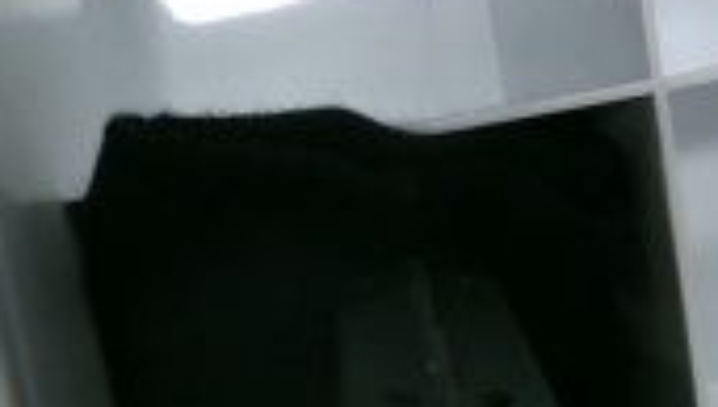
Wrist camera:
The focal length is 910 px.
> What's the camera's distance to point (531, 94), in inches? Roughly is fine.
approximately 5 in
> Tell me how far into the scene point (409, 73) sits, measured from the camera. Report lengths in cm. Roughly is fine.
approximately 14 cm
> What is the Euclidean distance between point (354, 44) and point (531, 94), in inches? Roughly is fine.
approximately 1 in
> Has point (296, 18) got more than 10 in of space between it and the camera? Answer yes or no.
no
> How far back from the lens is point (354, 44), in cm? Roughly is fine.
approximately 14 cm
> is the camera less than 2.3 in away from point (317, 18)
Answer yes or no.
no
